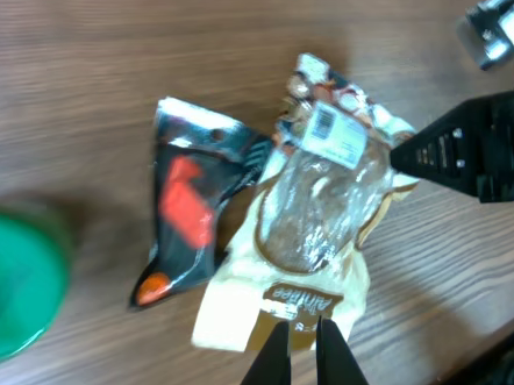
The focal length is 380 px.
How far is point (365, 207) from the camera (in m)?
0.322
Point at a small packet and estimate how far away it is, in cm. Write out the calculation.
Location: (212, 152)
Edge pixels: (192, 286), (216, 113)
Size in pixels = √((216 - 192)² + (286 - 113)²) = 175 px
Physical size ≈ 12.1 cm
Depth = focal length · physical size / size in pixels = 380 · 12.1 / 175 = 26.3 cm
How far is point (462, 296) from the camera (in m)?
0.442
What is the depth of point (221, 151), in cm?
26.8
